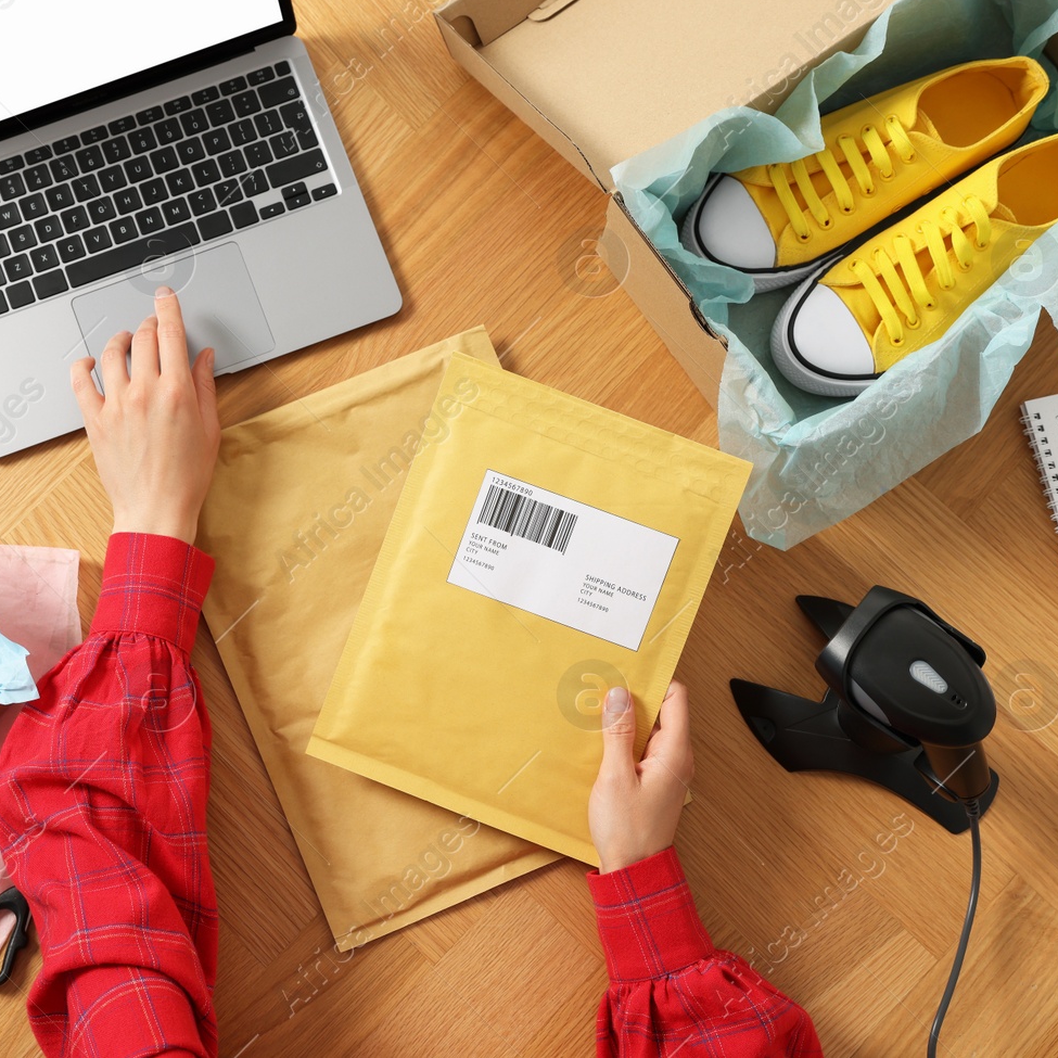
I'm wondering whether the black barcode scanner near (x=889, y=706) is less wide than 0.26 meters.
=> yes
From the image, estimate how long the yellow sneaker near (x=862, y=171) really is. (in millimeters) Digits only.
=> 261
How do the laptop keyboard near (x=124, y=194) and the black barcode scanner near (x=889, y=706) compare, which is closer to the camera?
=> black barcode scanner
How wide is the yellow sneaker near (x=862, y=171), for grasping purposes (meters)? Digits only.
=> 0.080
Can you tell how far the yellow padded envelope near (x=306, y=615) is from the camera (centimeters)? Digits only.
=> 81.3
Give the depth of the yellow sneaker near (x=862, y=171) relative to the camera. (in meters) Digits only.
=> 0.814
